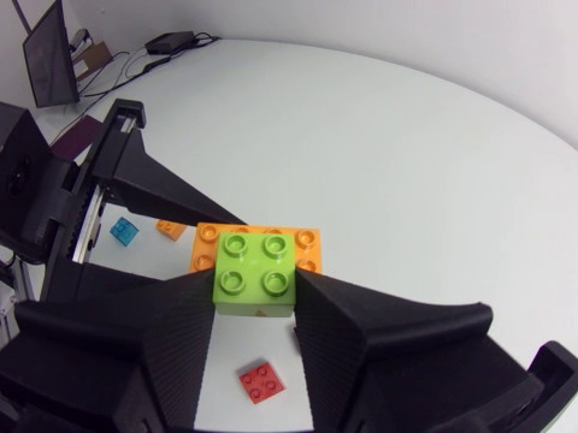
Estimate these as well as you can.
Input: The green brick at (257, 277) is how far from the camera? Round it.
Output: 0.11 m
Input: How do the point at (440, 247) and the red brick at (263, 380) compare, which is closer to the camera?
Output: the red brick at (263, 380)
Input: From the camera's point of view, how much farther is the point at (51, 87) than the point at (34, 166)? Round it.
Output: 0.58 m
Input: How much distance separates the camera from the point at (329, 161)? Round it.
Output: 0.39 m
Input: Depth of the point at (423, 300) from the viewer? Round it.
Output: 0.26 m
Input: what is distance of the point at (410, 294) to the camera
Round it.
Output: 0.26 m
